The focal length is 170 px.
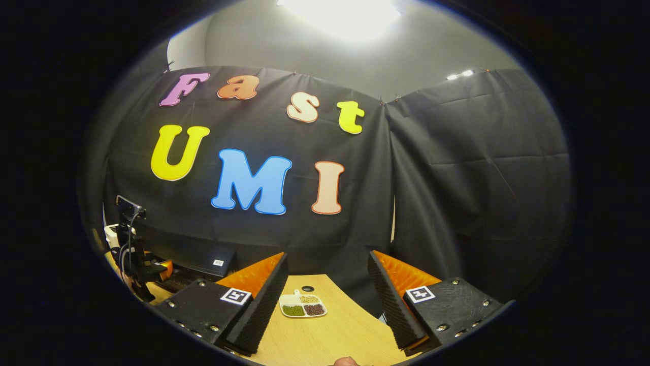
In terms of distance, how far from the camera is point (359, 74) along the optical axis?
1033mm

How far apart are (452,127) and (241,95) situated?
1.12 metres

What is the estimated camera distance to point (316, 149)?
79.6 centimetres

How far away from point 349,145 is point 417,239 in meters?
0.66

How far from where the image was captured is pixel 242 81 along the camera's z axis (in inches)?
26.41

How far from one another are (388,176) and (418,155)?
218 millimetres

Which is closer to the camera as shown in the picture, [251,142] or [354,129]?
[251,142]

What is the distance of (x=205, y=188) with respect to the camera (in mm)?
587

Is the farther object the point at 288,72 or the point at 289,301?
the point at 288,72

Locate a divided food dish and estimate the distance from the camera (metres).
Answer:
(302, 306), 0.411 metres

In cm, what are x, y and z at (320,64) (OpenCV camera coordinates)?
(-4.7, -109.8, 95.3)

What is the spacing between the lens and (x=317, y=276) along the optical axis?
68.3 centimetres

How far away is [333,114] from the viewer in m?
0.86

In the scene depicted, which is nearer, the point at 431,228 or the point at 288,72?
the point at 431,228

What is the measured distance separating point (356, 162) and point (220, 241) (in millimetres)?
813

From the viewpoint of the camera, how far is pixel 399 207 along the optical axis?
790mm

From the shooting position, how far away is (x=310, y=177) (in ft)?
2.52

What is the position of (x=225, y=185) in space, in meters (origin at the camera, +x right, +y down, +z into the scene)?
(-0.441, -0.006, 0.620)
